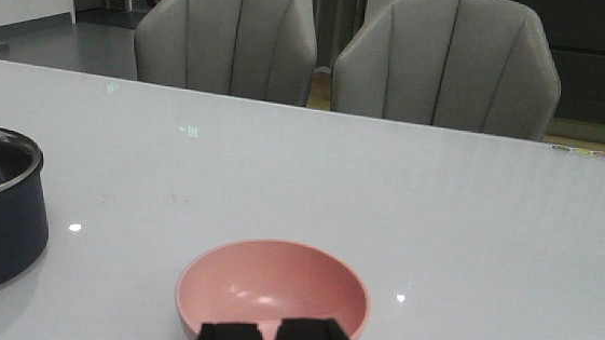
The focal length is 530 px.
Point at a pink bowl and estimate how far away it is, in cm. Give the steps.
Location: (261, 282)
Edge pixels: (176, 297), (367, 297)
Size in the image = 367 − 176 = 191 px
Actual size ≈ 13.6 cm
Distance from the camera = focal length × actual size ÷ size in the image = 530 × 13.6 ÷ 191 = 37.7 cm
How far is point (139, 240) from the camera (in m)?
0.521
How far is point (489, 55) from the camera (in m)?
1.182
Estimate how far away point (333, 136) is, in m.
0.805
